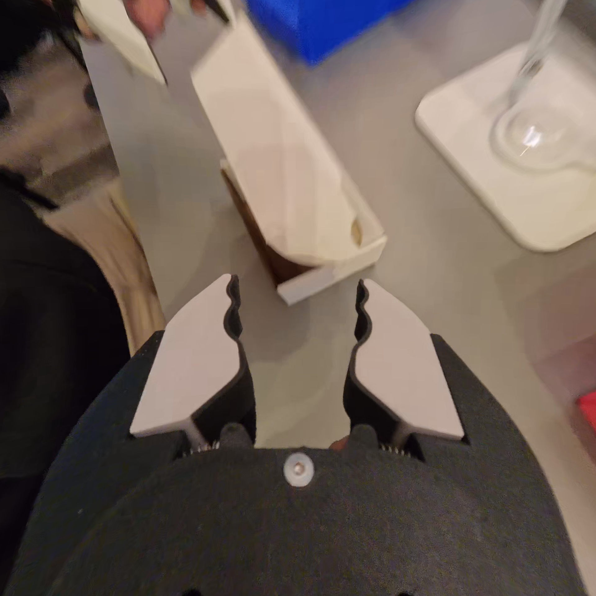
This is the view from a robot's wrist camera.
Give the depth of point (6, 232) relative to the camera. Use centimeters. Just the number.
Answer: 22.0
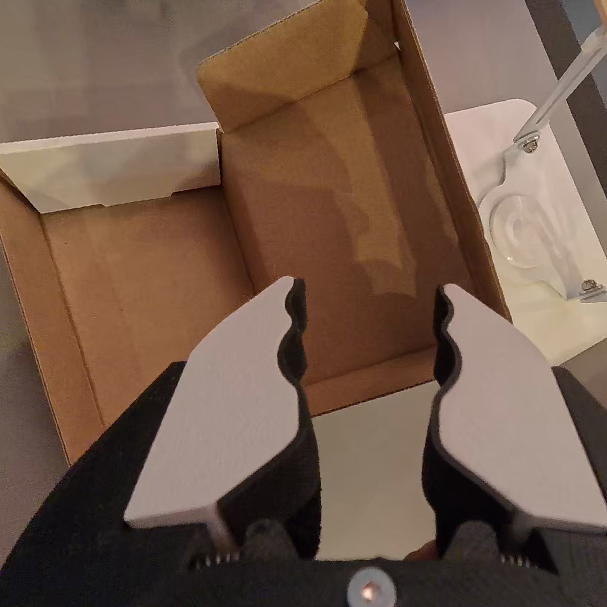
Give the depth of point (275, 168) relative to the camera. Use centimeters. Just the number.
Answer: 22.0
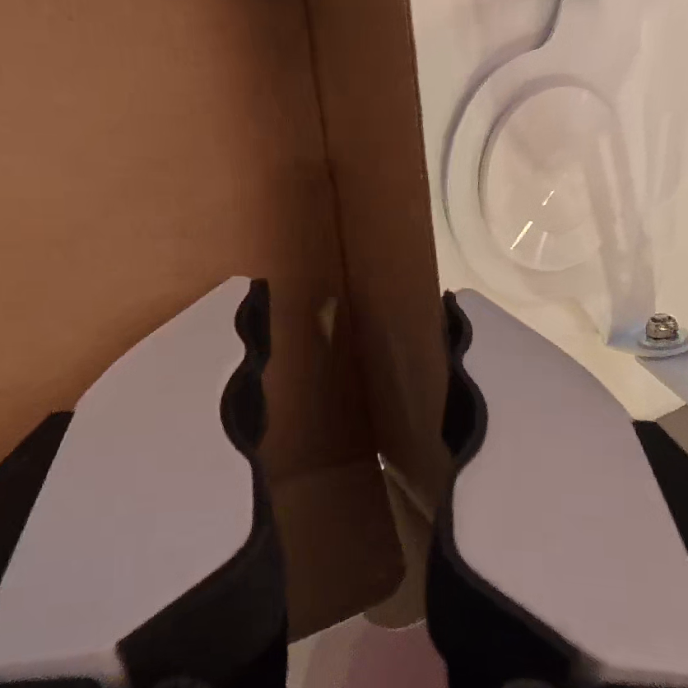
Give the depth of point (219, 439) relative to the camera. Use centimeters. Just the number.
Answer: 8.7
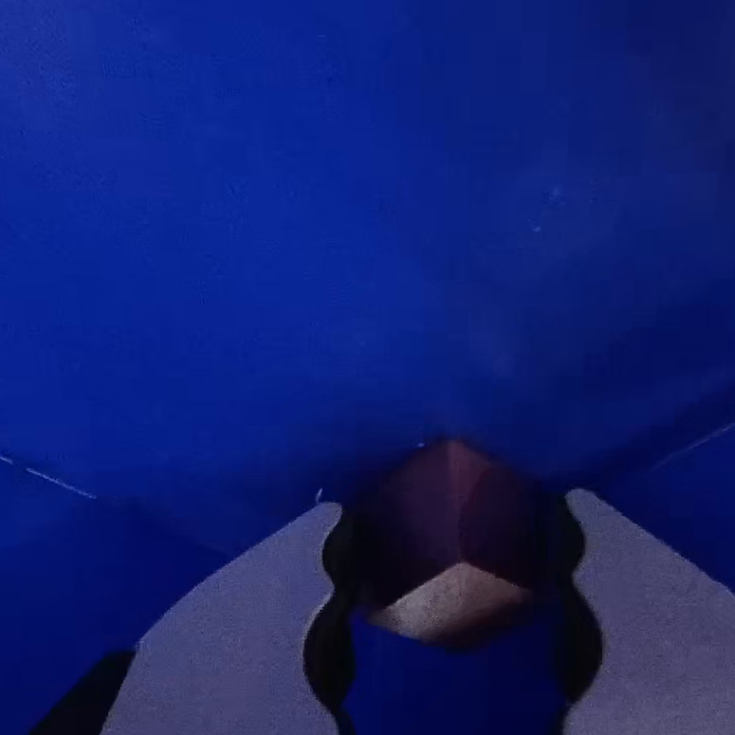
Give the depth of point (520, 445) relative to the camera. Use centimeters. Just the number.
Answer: 13.0
